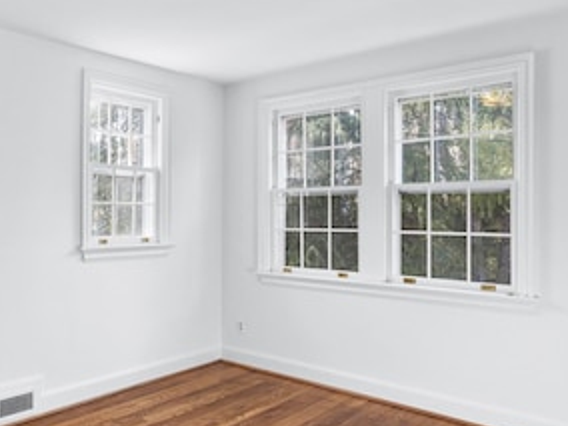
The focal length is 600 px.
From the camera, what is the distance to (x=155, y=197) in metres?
4.87

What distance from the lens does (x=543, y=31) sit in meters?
4.09

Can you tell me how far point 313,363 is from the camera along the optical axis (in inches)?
196

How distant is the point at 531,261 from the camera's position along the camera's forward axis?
161 inches

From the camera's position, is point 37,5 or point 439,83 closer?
point 37,5

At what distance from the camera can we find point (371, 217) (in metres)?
4.74

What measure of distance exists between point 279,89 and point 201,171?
0.95 m

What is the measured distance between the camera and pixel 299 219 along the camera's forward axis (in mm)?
5223

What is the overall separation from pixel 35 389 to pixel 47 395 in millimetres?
130

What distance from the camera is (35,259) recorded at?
12.5ft

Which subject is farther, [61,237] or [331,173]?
[331,173]

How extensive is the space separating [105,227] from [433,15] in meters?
2.61

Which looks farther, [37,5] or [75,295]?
[75,295]

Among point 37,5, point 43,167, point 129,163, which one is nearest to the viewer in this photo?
point 37,5

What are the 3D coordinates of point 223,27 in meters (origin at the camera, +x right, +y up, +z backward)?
(-0.40, 1.18, -3.84)

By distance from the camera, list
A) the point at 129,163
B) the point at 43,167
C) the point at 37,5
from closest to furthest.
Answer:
the point at 37,5
the point at 43,167
the point at 129,163

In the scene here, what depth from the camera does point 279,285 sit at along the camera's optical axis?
5.18 metres

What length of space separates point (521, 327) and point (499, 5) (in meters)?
1.94

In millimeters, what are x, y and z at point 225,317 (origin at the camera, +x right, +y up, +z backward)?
(-563, -954, -5524)

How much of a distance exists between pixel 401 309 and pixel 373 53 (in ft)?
6.10

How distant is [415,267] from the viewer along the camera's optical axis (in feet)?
15.2

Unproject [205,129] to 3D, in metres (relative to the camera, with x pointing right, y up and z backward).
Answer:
(-0.72, 0.74, -5.32)

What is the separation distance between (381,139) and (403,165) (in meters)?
0.24
